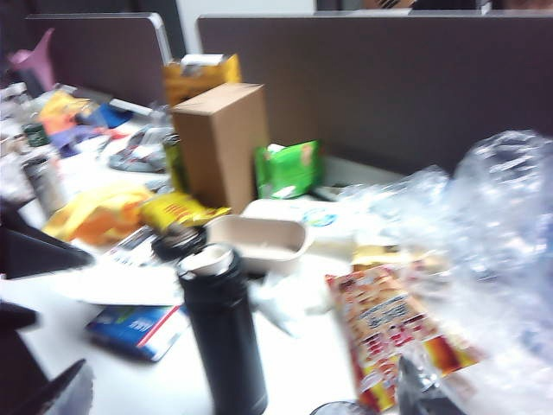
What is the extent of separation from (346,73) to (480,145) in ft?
1.281

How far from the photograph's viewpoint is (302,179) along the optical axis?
837mm

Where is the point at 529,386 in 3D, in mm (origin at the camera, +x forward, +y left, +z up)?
(430, -271, -197)

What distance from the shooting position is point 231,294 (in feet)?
1.115

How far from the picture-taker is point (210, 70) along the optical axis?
80.6cm

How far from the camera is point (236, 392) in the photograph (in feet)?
1.307

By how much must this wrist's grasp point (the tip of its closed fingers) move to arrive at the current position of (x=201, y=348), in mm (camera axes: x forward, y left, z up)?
(279, 67, -98)

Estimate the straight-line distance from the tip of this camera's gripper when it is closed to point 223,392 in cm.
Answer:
34.3

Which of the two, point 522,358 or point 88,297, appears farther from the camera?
point 88,297

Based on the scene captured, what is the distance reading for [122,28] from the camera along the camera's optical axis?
128.9 centimetres

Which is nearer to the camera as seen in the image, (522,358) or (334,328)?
(522,358)

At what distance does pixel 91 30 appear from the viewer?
143.0 centimetres

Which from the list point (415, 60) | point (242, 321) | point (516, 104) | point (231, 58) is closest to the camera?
point (242, 321)

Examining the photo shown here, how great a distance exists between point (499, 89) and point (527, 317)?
14.71 inches

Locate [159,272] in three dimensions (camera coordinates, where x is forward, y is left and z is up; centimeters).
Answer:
(62.9, 19.5, -10.6)

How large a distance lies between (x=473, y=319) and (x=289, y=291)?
0.789 ft

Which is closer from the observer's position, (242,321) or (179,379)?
(242,321)

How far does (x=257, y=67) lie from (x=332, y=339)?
657 mm

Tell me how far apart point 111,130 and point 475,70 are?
3.651ft

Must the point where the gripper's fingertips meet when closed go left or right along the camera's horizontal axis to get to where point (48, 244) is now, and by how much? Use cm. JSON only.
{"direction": "left", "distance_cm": 17.7}

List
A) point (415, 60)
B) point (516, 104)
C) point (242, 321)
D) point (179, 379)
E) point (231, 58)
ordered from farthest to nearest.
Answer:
point (231, 58)
point (415, 60)
point (516, 104)
point (179, 379)
point (242, 321)

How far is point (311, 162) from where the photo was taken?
2.791ft

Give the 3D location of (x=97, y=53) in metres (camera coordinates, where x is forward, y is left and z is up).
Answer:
(1.481, 0.691, 0.574)

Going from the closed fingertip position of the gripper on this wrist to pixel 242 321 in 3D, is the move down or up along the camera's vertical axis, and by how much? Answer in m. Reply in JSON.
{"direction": "down", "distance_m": 0.068}

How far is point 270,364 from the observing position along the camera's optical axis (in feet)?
1.616

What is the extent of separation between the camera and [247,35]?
2.959 feet

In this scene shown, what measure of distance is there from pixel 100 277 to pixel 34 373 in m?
0.142
